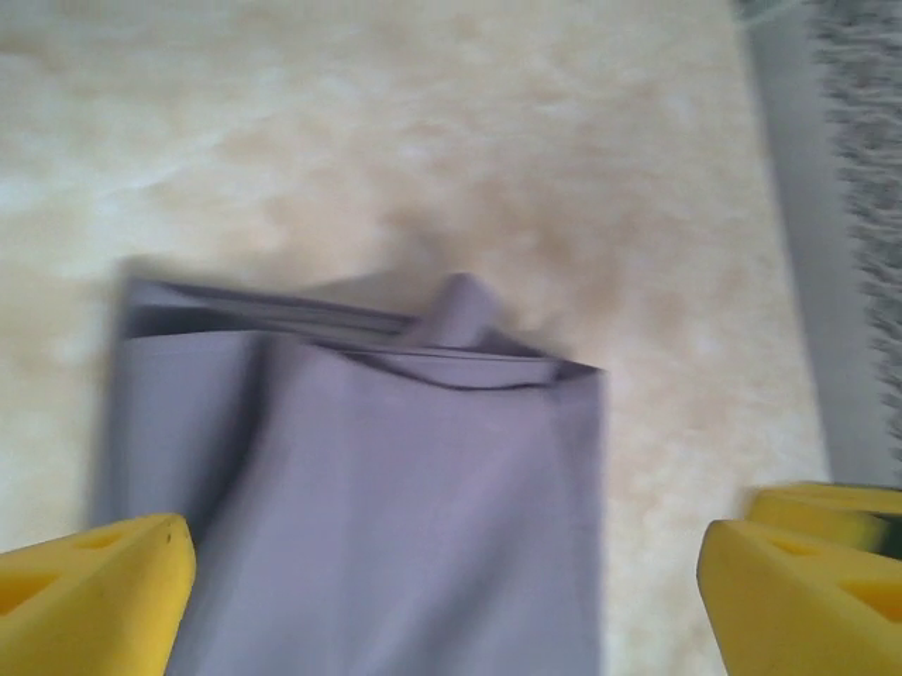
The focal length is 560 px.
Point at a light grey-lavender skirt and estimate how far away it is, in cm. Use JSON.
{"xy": [395, 493], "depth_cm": 22.8}
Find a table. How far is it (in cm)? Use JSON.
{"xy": [423, 141], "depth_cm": 30.3}
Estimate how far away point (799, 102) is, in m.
0.572
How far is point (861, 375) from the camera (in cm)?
58.0
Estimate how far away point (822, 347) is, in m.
0.595
